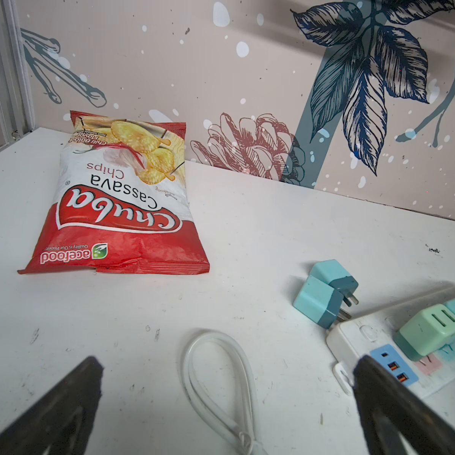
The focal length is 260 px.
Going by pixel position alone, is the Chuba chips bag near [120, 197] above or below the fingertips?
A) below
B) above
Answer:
B
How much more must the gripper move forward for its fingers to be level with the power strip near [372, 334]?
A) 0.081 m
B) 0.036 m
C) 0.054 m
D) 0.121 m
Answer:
D
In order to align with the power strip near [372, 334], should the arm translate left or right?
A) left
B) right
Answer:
B
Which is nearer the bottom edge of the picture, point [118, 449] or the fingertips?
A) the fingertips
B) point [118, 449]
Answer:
B
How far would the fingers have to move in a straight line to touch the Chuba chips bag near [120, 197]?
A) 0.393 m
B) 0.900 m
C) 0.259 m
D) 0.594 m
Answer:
C
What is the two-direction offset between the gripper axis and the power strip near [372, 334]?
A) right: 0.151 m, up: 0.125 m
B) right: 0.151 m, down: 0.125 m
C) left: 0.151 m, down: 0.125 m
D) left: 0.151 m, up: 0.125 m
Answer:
B
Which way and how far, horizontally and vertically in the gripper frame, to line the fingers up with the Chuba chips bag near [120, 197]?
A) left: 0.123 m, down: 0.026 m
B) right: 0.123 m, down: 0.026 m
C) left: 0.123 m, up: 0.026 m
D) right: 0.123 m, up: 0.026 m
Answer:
A
